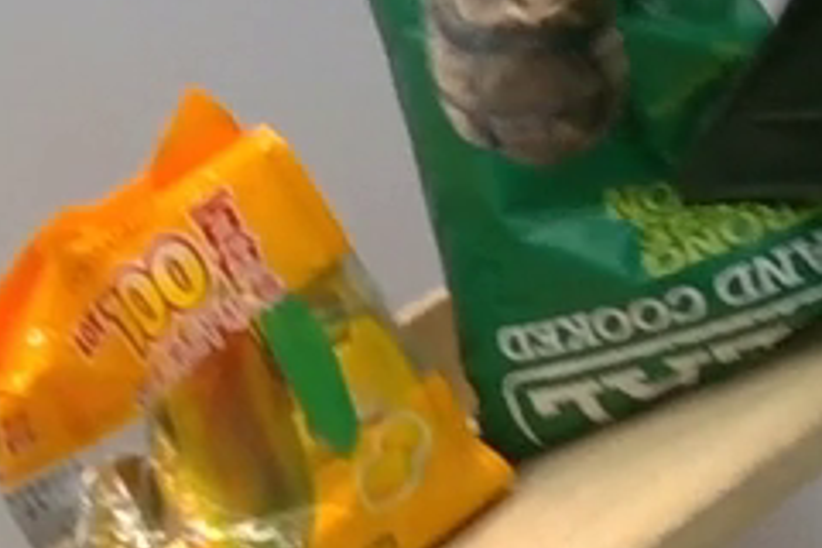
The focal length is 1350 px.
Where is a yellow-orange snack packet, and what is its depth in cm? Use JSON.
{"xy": [227, 446], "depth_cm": 43.2}
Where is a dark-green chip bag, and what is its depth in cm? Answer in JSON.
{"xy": [570, 18], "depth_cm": 39.4}
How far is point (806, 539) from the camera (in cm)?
69.9
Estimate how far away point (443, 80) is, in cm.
41.4
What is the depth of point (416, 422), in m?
0.442
